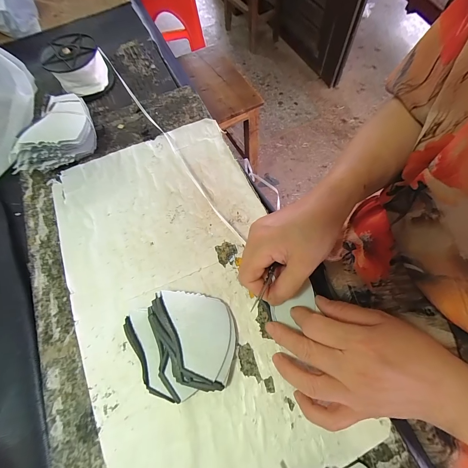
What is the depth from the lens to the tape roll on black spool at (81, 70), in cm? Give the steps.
Opposite edges: (60, 36), (92, 97)
Real size across the line of sight ≈ 11.6 cm
Size in pixels = sqrt((92 - 60)^2 + (97 - 36)^2) = 69 px
Focal length ≈ 260 px
Distance from the camera = focal length * real size / size in pixels = 260 * 11.6 / 69 = 43.7 cm
